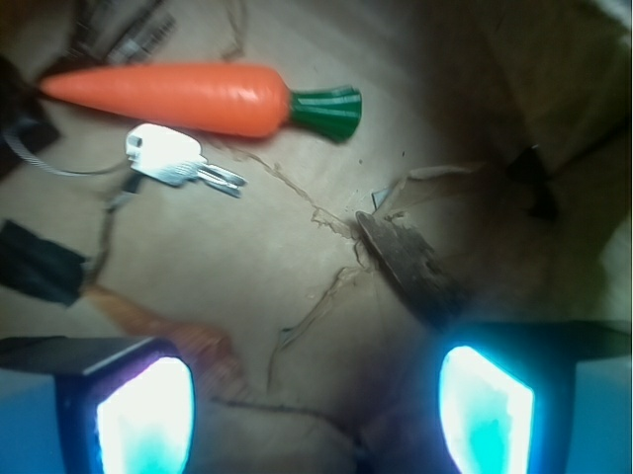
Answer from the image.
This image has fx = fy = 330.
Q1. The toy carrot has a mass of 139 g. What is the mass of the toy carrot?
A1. 139 g

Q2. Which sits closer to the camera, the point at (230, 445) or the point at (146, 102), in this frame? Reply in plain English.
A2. The point at (146, 102) is nearer.

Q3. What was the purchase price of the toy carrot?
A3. The price of the toy carrot cannot be determined from the photo.

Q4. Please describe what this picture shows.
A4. The picture shows an orange toy carrot with a green top, a pair of silver keys, a dark piece resembling wood or bark and various scraps on a brownish surface, with two brightly lit gripper fingers at the lower edge.

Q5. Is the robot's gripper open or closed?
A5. The gripper is open, with its two fingers held apart.

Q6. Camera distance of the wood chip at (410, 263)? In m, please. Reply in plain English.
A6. That's 0.152 m.

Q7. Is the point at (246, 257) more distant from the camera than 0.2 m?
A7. No.

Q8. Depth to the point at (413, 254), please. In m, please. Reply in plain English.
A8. I'd estimate 0.152 m.

